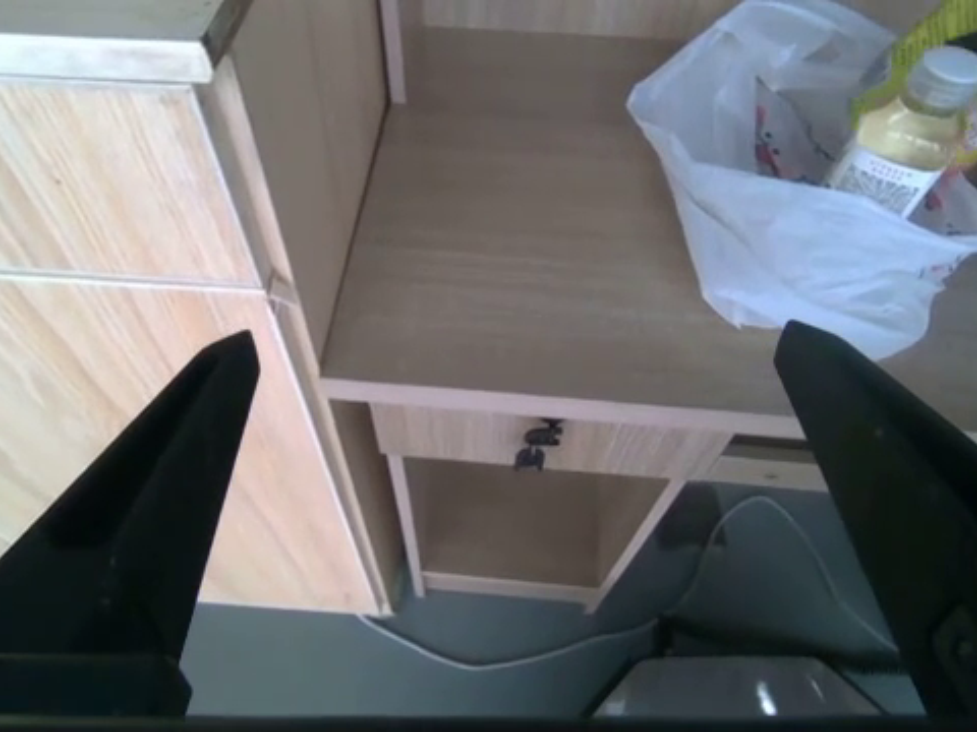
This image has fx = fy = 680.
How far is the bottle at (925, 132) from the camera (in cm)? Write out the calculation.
Real span ≈ 5.6 cm
Edge pixels: (881, 108), (959, 152)
Span in the image = √((959 - 881)² + (152 - 108)²) = 90 px
Distance from the camera = focal length × real span / span in the image = 680 × 5.6 / 90 = 42.3 cm
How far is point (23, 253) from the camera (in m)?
0.380
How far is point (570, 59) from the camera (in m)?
0.717
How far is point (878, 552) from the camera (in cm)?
9.9
